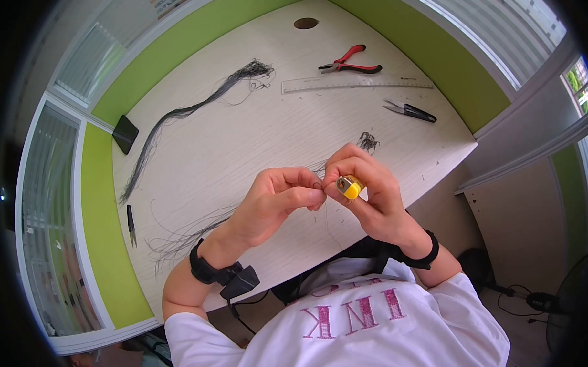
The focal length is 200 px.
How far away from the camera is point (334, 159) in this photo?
193mm

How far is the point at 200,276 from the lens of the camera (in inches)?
8.88

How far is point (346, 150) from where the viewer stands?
0.189 meters

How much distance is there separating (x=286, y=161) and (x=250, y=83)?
18.8cm

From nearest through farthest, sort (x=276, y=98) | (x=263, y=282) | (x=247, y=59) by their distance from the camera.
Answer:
(x=263, y=282), (x=276, y=98), (x=247, y=59)

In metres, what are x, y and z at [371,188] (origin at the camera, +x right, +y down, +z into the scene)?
(0.071, 0.005, 0.174)

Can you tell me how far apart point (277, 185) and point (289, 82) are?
9.20 inches

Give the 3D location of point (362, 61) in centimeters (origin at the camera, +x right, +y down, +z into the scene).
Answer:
(13.3, -24.3, 32.3)

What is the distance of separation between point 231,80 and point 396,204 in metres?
0.387

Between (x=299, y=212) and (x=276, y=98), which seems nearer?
(x=299, y=212)

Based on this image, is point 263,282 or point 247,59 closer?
point 263,282

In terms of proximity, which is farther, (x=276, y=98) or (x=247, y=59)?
(x=247, y=59)

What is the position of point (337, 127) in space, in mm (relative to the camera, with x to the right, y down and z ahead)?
(71, -91, 309)

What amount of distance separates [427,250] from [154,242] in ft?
1.606

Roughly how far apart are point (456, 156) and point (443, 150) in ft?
0.109

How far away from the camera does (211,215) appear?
0.319 metres

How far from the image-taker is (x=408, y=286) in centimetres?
21.8

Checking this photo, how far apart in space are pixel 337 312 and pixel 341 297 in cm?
2.5

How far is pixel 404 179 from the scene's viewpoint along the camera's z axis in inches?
10.86

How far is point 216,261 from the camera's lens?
8.78 inches

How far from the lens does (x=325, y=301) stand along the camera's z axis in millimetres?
240

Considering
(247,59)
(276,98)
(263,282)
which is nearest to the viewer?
(263,282)

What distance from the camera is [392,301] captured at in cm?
19.5
